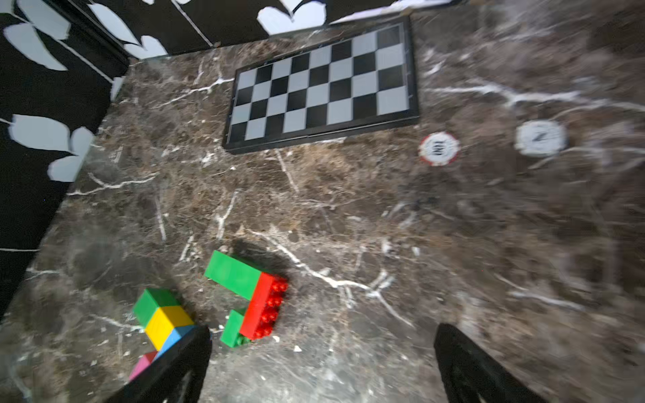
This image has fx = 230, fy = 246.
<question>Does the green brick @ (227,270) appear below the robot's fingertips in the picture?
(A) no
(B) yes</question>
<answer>(A) no</answer>
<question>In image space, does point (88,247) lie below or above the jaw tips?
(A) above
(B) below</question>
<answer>(A) above</answer>
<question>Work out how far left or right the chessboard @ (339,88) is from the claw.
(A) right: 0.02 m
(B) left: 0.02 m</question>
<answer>(A) right: 0.02 m</answer>
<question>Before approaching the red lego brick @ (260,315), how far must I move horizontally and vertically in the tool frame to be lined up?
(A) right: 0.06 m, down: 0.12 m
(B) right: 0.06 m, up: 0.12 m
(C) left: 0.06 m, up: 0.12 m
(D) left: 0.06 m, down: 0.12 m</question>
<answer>(D) left: 0.06 m, down: 0.12 m</answer>
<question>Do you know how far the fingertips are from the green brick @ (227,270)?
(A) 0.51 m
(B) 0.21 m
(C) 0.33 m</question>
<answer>(B) 0.21 m</answer>
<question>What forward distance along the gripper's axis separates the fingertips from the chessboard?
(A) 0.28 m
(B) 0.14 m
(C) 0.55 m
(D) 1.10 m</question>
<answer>(A) 0.28 m</answer>
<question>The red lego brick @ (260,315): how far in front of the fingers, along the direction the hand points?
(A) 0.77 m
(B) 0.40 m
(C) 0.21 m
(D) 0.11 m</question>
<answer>(D) 0.11 m</answer>
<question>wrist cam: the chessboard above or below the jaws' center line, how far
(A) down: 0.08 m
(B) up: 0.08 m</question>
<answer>(B) up: 0.08 m</answer>
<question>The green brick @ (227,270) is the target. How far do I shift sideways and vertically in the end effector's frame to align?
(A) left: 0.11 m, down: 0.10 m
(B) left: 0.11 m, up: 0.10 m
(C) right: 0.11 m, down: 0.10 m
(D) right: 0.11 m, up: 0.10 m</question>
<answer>(A) left: 0.11 m, down: 0.10 m</answer>
